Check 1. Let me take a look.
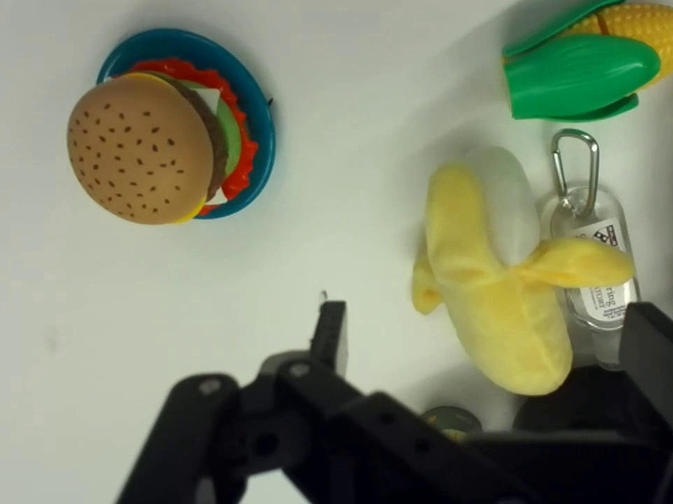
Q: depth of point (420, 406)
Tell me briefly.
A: Roughly 34.1 cm.
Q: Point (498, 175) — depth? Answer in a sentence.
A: It's about 22.2 cm away.
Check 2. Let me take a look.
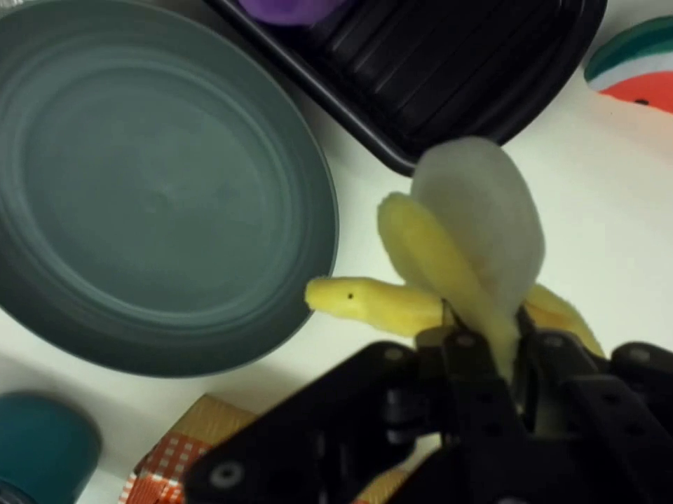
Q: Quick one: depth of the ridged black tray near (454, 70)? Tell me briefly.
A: Maybe 29.3 cm.
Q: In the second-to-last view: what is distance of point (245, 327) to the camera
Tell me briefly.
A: Roughly 34.0 cm.
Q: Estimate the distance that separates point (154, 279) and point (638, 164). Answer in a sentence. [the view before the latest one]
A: It comes to 28.6 cm.
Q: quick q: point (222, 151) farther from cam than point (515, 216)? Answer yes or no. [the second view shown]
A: Yes
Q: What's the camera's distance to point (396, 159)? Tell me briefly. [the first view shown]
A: Maybe 26.9 cm.
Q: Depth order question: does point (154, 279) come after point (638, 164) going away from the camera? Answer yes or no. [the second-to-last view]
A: Yes
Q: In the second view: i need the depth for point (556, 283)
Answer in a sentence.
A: The depth is 36.0 cm.
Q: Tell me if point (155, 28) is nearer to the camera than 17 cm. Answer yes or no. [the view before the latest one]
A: No
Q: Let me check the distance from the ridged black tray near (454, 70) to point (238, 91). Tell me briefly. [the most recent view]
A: Just about 12.7 cm.
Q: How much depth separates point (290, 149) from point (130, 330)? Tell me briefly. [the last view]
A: Approximately 8.9 cm.
